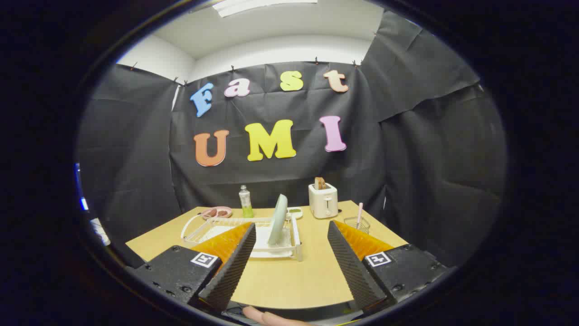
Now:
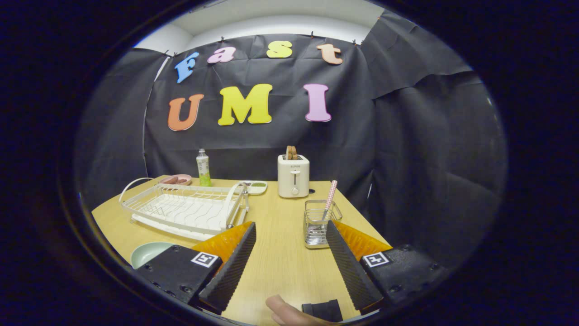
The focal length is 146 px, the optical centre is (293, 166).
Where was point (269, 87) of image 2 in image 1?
[290, 122]
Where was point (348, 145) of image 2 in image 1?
[362, 167]
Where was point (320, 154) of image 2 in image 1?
[340, 178]
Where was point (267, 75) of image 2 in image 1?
[285, 110]
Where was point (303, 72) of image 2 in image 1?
[316, 104]
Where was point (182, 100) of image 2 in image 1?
[207, 136]
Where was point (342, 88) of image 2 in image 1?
[351, 116]
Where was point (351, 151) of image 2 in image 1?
[366, 172]
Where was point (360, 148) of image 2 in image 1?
[373, 169]
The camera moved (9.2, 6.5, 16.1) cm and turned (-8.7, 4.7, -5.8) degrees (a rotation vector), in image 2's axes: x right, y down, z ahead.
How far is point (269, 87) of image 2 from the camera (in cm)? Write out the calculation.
In image 1: (290, 122)
Lens distortion: too large to triangulate
Depth ~ 83.0 cm
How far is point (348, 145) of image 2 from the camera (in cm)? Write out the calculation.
In image 1: (362, 167)
Lens distortion: too large to triangulate
Depth ~ 95.8 cm
